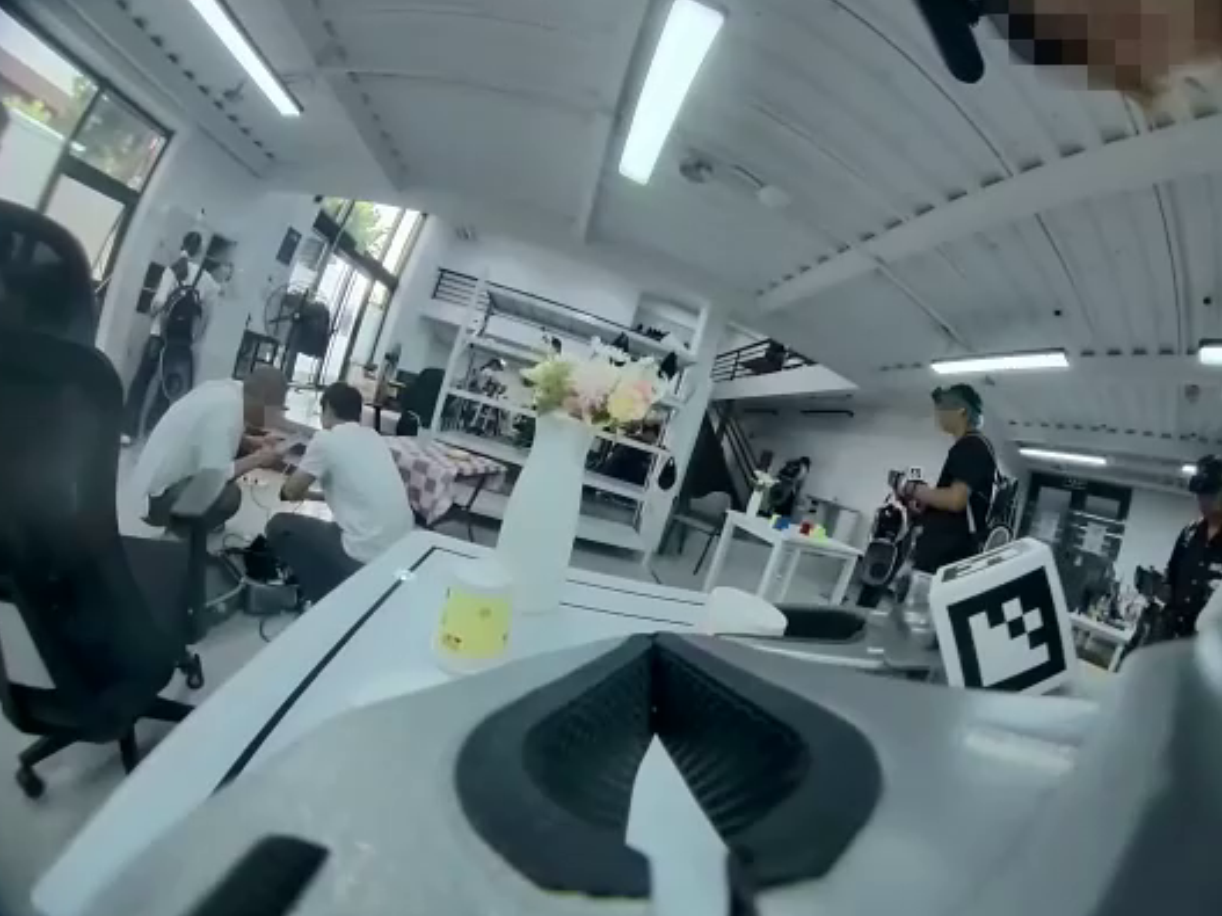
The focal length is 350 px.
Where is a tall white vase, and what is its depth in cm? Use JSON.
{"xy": [536, 536], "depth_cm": 38.5}
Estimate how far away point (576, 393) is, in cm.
36.3
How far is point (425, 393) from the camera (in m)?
2.804
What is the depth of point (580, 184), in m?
2.347
